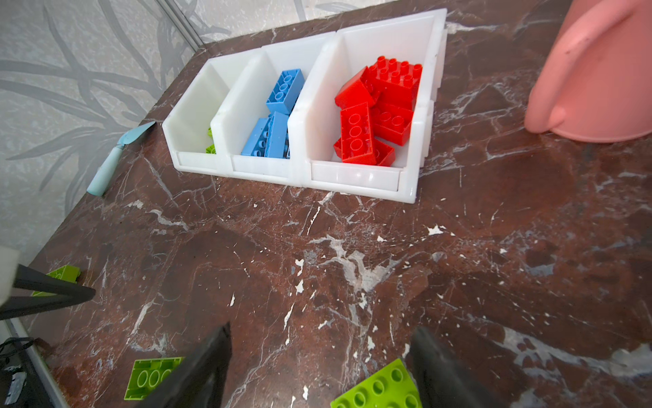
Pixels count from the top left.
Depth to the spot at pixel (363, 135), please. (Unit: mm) 238
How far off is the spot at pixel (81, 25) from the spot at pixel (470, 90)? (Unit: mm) 806
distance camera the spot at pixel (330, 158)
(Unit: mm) 285
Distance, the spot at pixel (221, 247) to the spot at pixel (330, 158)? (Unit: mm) 177
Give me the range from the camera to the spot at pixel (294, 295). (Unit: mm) 237
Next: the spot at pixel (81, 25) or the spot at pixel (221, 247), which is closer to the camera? spot at pixel (221, 247)
